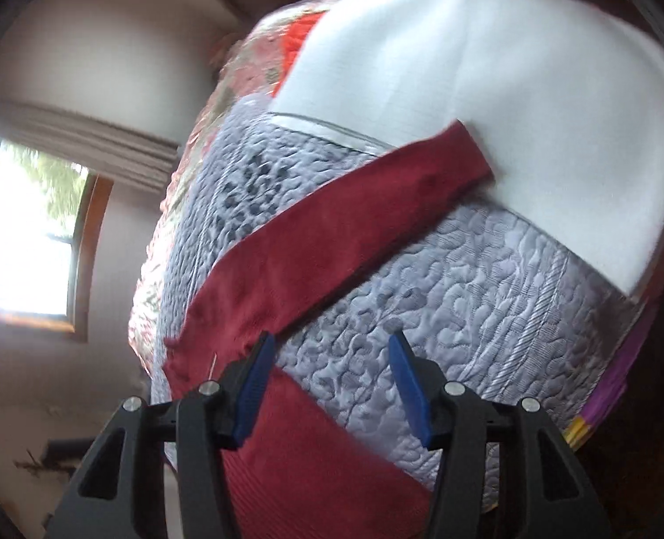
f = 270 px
**Estimate the distance from the camera to the spot at (455, 261). Give it in m. Leave out the unit.**
0.293

**distance from camera to the spot at (468, 348)? Give it in m. Leave out the unit.**
0.270

**Between the spot at (163, 176) and the spot at (514, 290), what's the distance? Give it in m. Leave out the unit.**
1.715

